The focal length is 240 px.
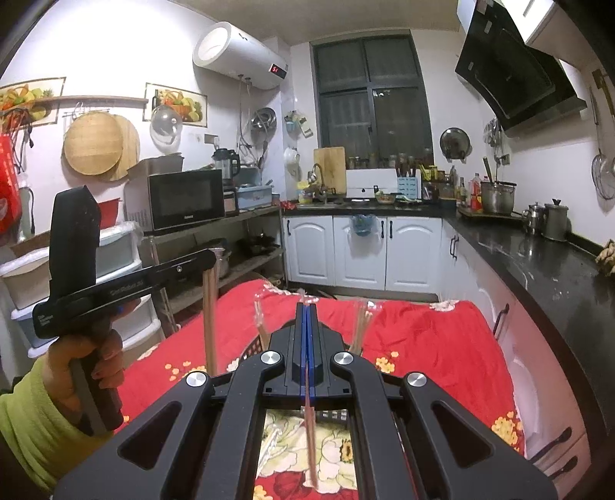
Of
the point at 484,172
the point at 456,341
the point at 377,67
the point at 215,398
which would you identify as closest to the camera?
the point at 215,398

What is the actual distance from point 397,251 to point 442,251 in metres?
0.340

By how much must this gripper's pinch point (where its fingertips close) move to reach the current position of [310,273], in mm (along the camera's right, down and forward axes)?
(39, 143, 1876)

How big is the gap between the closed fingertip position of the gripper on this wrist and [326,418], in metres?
0.285

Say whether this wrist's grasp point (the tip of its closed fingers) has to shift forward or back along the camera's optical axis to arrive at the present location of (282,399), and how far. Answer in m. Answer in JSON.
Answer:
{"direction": "back", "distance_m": 0.062}

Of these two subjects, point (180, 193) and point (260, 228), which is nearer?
point (180, 193)

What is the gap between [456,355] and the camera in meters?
0.386

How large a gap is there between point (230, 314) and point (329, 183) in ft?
6.039

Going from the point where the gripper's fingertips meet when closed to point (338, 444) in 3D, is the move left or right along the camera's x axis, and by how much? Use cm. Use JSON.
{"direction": "right", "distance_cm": 4.7}

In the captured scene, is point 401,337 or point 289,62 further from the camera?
point 289,62

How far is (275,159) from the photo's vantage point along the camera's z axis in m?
2.099

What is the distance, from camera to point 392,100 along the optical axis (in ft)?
6.210

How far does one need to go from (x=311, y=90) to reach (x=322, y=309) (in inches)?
91.50

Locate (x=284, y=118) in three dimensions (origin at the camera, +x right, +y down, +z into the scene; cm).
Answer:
(-20.5, -128.3, 200.3)

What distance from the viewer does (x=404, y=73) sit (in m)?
1.732

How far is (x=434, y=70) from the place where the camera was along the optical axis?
4.950 ft

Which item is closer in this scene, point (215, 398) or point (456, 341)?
point (215, 398)

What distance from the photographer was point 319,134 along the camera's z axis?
2.209 metres

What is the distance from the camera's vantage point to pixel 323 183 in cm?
218.2

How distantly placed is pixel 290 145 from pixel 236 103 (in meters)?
0.680

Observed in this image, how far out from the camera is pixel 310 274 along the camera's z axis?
6.589ft

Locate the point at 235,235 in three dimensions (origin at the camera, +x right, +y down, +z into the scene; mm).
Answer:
(-602, -146, 1974)

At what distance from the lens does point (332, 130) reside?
2.271 meters

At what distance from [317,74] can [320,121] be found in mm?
605

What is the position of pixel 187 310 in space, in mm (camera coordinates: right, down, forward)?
(-640, 312, 1139)

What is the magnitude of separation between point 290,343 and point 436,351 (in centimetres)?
46.7

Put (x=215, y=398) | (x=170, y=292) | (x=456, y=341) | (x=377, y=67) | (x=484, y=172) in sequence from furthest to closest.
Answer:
(x=377, y=67), (x=484, y=172), (x=170, y=292), (x=456, y=341), (x=215, y=398)
